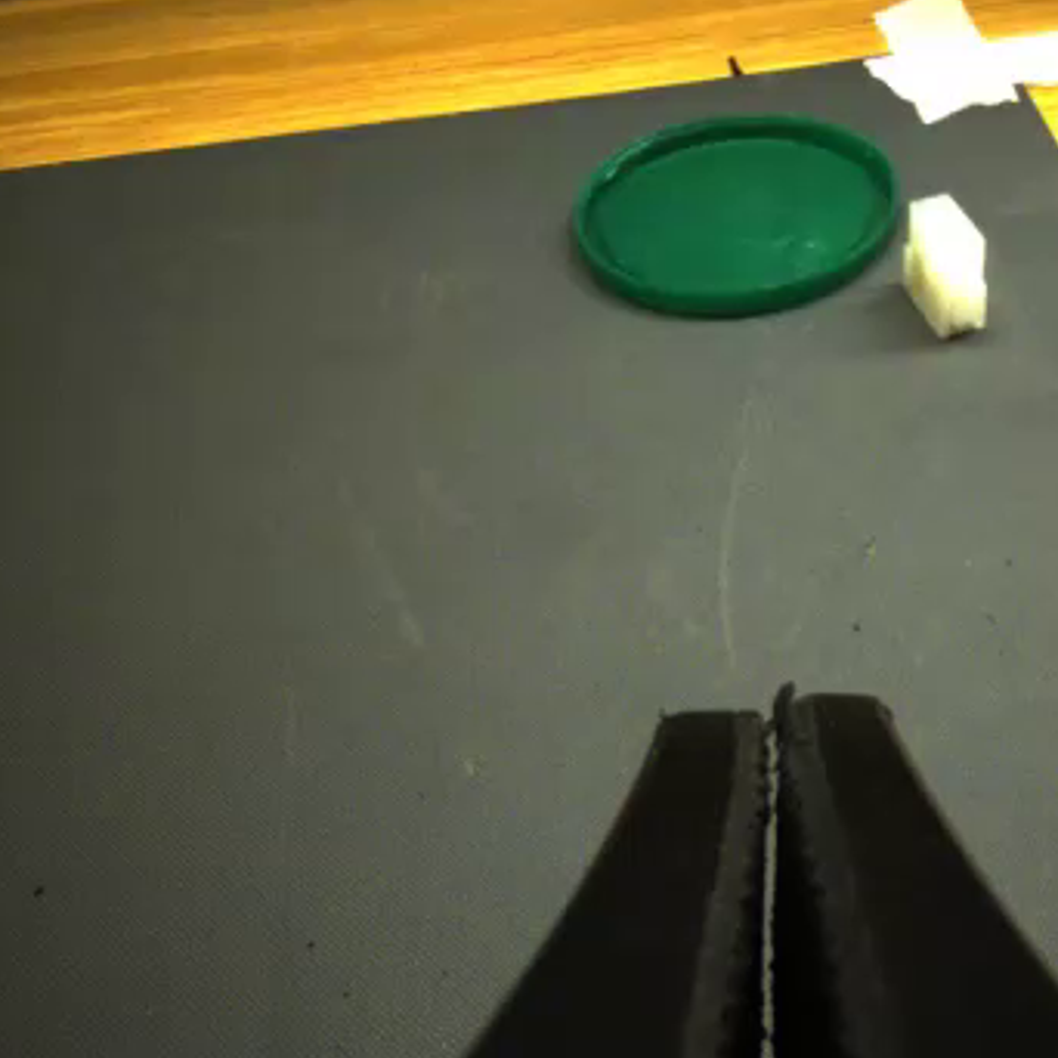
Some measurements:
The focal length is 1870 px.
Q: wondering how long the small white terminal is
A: 0.030 metres
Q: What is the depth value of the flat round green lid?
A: 0.428 metres
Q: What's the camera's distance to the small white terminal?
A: 0.380 metres
